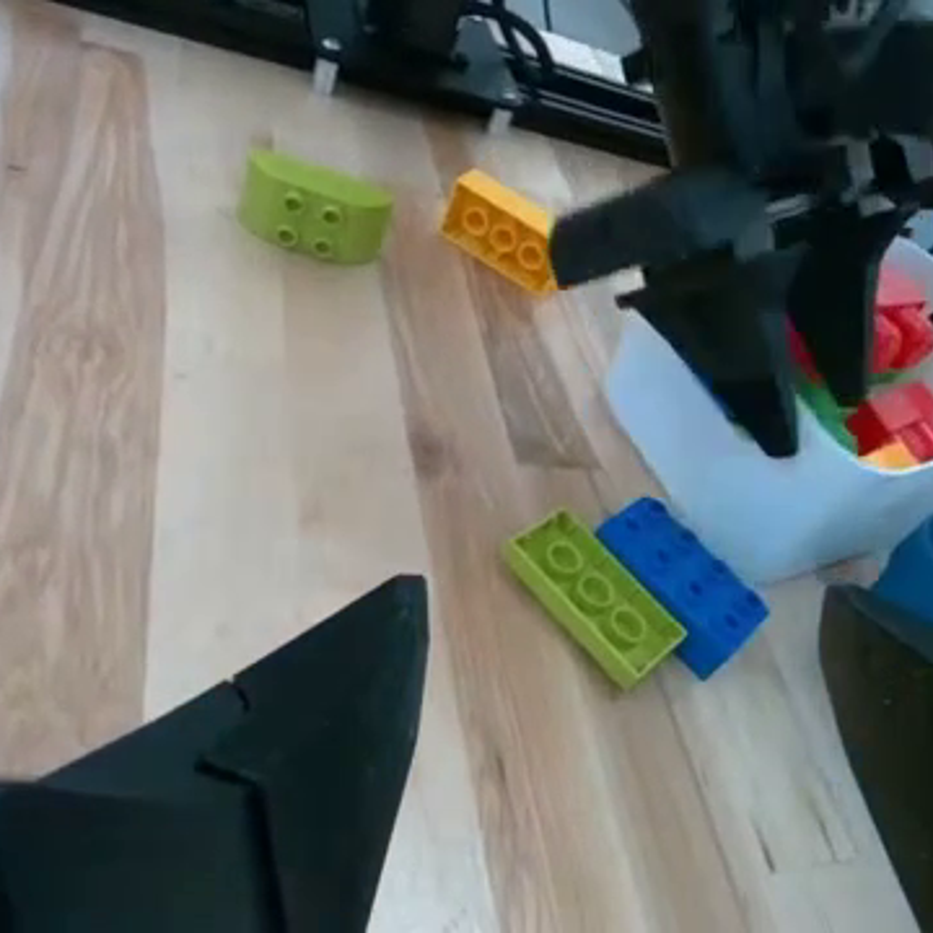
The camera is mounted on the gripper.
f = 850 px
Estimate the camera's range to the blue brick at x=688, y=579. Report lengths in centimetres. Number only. 30.1
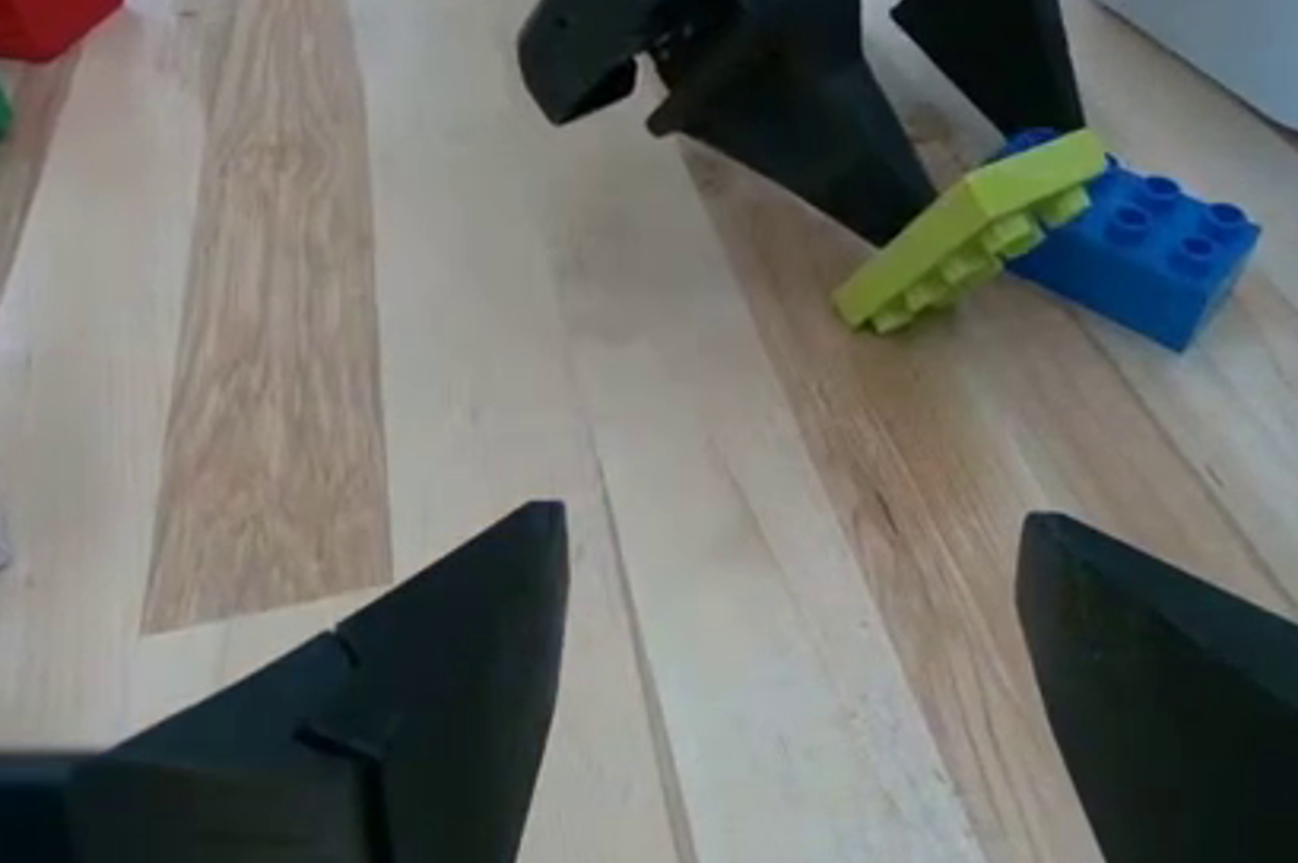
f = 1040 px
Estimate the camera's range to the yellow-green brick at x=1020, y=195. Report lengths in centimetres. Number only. 22.0
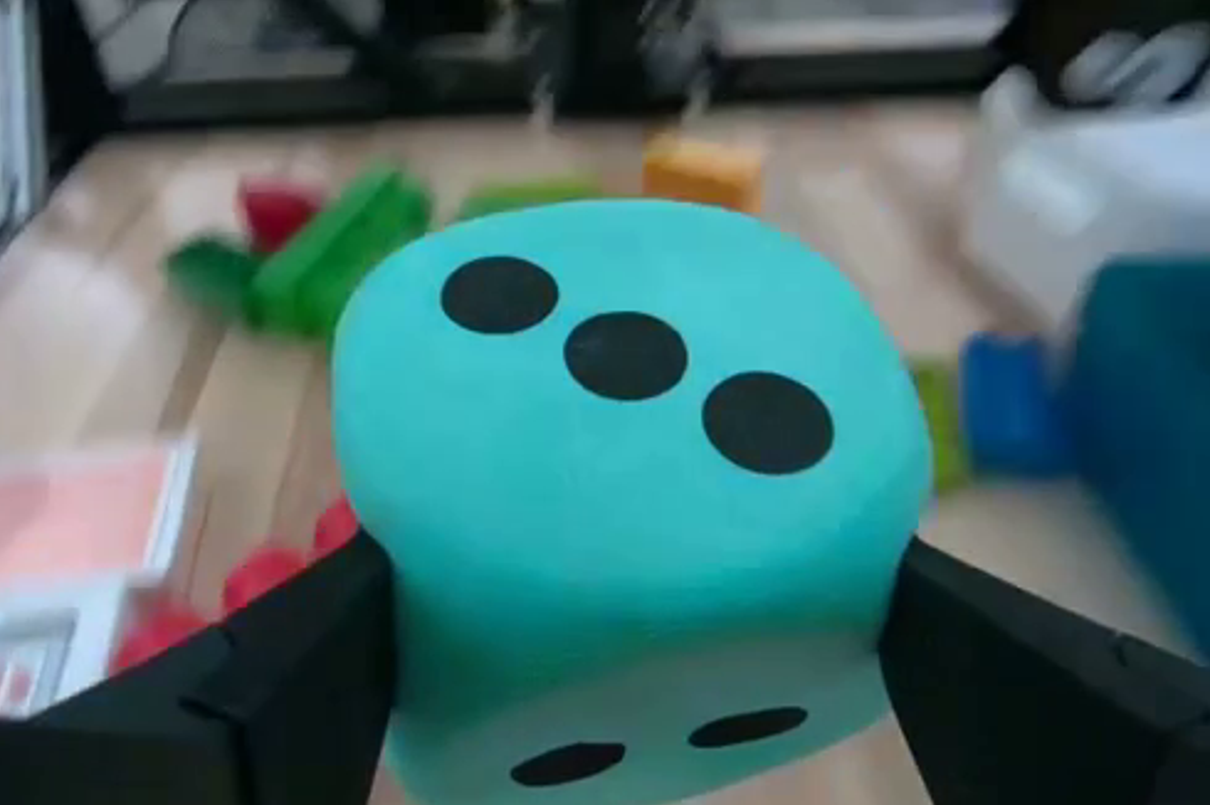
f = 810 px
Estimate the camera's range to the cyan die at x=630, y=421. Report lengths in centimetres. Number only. 9.5
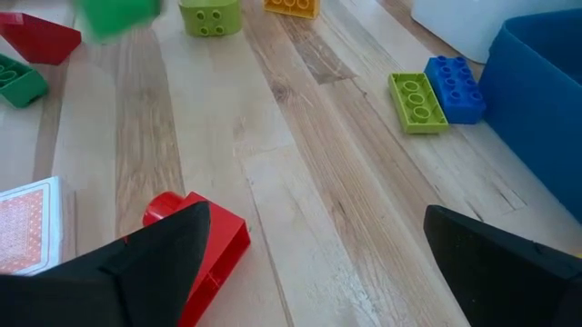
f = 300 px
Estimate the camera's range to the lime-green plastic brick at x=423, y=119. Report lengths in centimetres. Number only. 23.2
